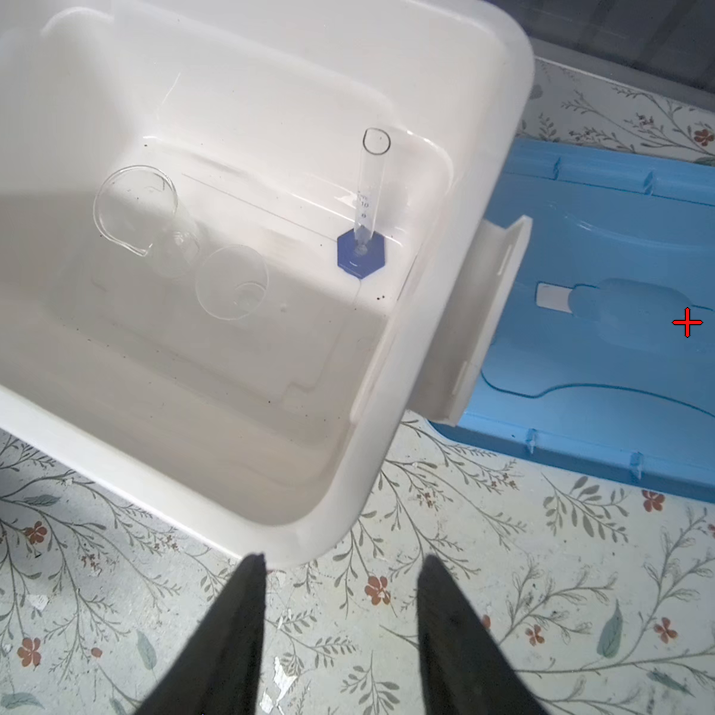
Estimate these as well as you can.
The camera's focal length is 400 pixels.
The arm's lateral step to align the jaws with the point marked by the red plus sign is 271 mm to the right.
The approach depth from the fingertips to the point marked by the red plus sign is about 220 mm.
